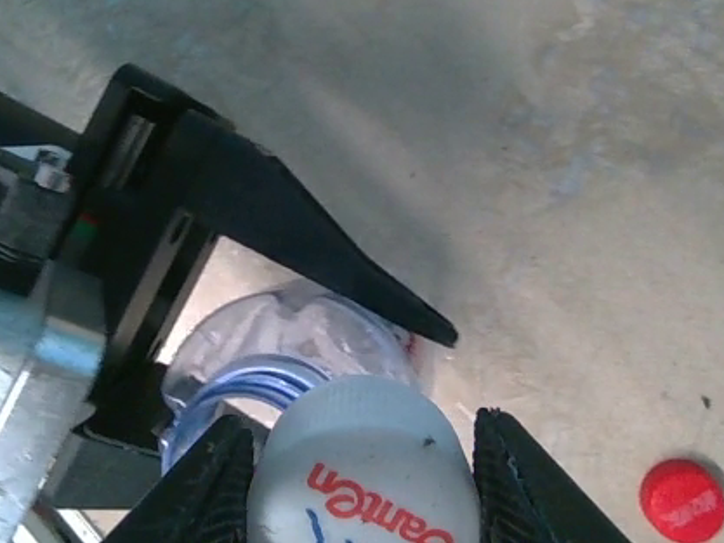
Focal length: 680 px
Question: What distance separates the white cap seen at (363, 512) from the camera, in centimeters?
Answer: 9.0 centimeters

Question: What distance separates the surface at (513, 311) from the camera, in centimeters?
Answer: 28.4 centimeters

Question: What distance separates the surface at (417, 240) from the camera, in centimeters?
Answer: 28.8 centimeters

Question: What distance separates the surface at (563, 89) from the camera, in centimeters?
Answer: 27.7 centimeters

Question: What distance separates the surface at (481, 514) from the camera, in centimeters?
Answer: 9.3 centimeters

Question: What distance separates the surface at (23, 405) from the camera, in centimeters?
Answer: 9.4 centimeters

